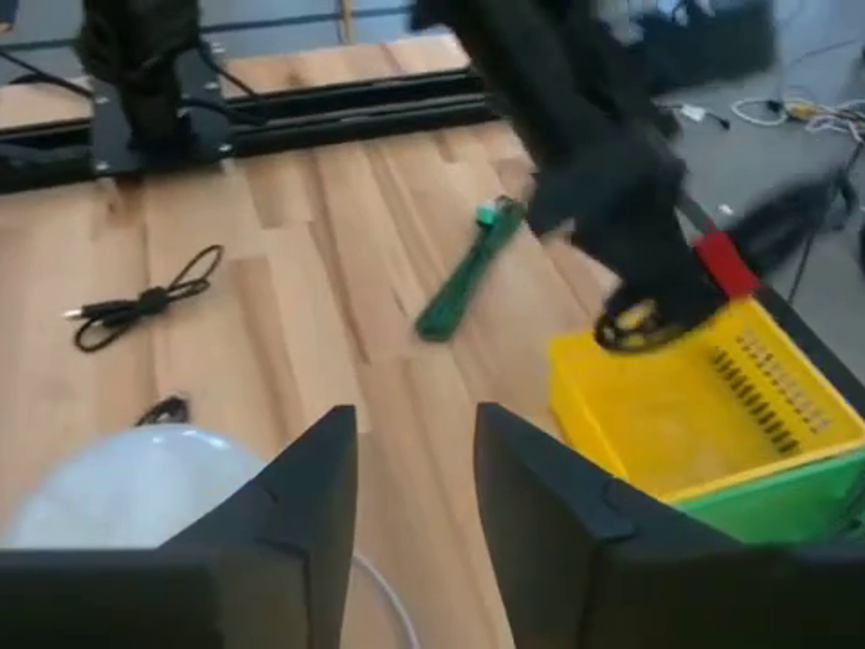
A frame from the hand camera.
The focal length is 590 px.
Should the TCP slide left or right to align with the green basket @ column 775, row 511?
right
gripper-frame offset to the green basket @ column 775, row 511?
right by 223 mm, down by 157 mm, forward by 176 mm
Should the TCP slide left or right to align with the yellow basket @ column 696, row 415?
right
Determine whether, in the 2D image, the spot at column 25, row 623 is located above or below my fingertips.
below
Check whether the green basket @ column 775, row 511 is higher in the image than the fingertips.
no
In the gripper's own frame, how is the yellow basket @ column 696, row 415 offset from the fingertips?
right by 211 mm, down by 136 mm, forward by 248 mm
